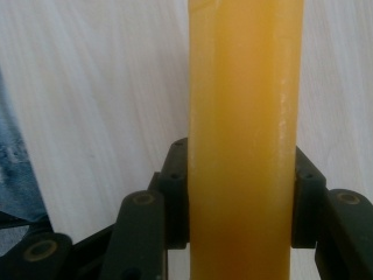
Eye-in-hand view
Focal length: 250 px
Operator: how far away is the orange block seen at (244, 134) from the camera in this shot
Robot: 6.3 centimetres
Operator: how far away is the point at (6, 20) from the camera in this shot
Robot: 15.2 centimetres
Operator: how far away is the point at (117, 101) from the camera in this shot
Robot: 15.3 centimetres
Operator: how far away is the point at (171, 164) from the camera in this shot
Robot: 8.5 centimetres
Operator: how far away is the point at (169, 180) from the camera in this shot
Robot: 7.4 centimetres
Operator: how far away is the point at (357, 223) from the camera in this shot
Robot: 5.6 centimetres
